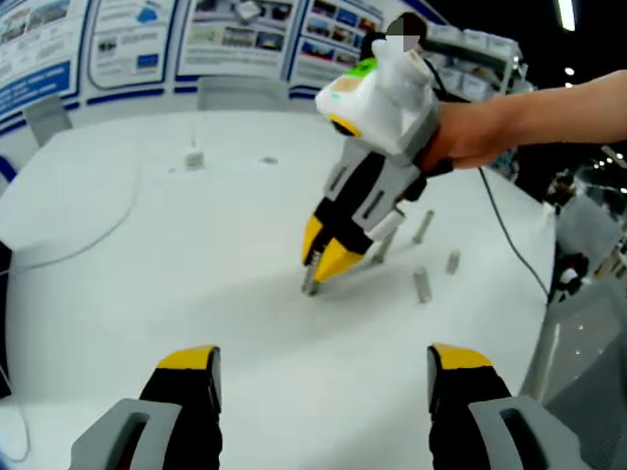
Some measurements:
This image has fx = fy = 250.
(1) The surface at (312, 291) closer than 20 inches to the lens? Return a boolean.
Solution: True
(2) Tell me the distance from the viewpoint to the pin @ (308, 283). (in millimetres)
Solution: 248 millimetres, roughly.
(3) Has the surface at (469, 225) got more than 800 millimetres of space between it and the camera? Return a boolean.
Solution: False
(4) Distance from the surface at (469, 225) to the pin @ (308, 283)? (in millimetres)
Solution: I get 441 millimetres.
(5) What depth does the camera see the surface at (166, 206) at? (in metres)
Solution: 0.322 metres, roughly.
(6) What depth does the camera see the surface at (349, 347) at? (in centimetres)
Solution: About 21.4 centimetres from the camera.
